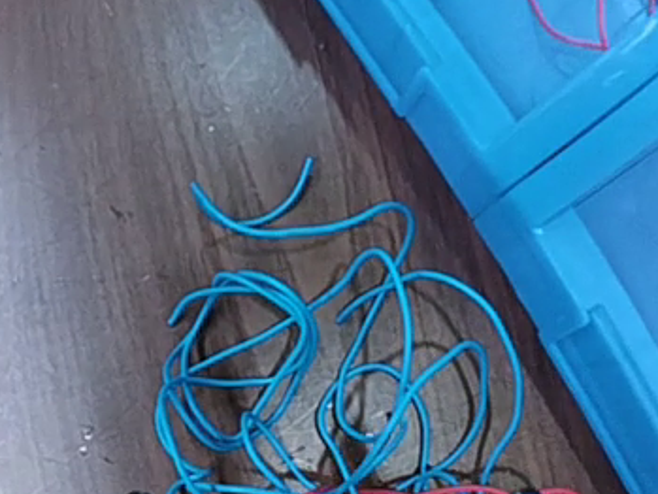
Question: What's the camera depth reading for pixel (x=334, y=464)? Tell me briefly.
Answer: 7.7 inches, roughly.

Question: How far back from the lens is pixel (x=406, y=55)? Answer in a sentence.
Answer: It's roughly 7.1 inches from the lens.

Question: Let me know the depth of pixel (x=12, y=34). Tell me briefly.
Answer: Roughly 8.6 inches from the viewpoint.

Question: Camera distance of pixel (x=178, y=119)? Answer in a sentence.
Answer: Its depth is about 8.6 inches.

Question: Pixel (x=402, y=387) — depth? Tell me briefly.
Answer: Looks like 8.0 inches.

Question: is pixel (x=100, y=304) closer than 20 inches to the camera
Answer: Yes.

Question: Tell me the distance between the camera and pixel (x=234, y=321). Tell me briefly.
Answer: Looks like 8.0 inches.

